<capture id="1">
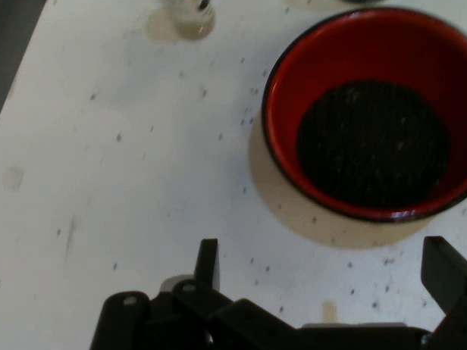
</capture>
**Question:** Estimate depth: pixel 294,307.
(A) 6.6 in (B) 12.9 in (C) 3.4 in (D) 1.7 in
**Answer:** (B) 12.9 in

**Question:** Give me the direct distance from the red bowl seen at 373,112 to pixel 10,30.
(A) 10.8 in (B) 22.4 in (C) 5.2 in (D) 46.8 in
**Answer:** (B) 22.4 in

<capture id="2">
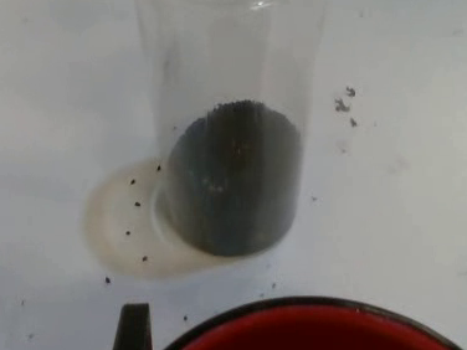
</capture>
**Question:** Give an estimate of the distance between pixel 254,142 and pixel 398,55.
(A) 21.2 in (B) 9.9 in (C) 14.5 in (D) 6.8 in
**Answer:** (D) 6.8 in

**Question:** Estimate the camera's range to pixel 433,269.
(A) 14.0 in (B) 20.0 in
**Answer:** (A) 14.0 in

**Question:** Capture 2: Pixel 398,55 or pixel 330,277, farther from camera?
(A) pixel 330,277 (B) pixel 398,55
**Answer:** (B) pixel 398,55

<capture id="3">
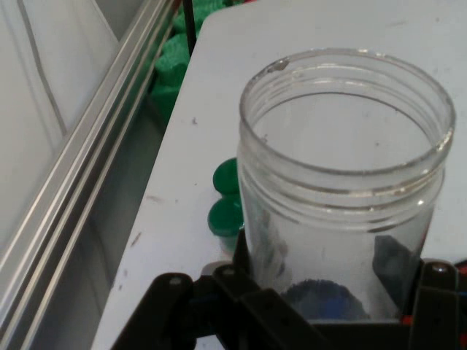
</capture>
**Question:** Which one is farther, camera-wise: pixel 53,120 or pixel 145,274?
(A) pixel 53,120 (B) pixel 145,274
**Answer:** (A) pixel 53,120

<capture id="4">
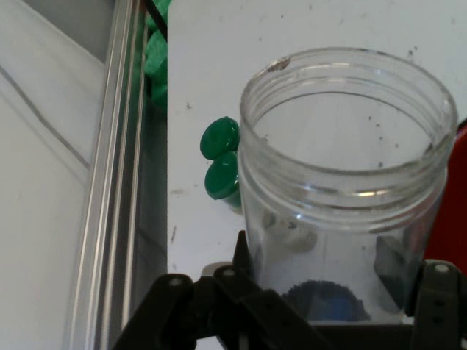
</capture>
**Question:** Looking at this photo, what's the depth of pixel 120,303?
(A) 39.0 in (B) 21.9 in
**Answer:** (B) 21.9 in

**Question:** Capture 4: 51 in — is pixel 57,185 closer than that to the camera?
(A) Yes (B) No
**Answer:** (A) Yes

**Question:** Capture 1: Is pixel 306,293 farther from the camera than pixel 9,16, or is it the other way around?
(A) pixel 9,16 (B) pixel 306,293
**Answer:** (A) pixel 9,16

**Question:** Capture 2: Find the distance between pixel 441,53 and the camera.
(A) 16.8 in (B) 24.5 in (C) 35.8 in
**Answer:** (A) 16.8 in

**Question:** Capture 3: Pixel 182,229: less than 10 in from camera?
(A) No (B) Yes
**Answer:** (A) No

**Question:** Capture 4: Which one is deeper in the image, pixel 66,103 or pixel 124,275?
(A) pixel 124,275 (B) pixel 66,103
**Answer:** (B) pixel 66,103

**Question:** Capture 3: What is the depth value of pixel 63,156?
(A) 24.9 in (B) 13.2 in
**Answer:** (A) 24.9 in

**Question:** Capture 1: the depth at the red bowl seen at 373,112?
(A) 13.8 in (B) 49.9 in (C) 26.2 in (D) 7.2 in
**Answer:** (A) 13.8 in

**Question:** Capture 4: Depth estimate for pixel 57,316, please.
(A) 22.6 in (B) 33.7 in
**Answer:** (A) 22.6 in

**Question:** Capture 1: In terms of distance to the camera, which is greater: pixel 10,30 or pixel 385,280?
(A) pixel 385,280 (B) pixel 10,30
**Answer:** (B) pixel 10,30

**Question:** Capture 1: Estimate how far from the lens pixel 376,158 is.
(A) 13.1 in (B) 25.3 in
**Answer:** (A) 13.1 in

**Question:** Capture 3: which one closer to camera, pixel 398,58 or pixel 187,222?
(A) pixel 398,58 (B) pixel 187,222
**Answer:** (B) pixel 187,222

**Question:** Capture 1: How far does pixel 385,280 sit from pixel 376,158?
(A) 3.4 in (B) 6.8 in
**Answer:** (A) 3.4 in

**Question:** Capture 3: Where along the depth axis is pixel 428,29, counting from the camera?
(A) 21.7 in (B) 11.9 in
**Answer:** (A) 21.7 in

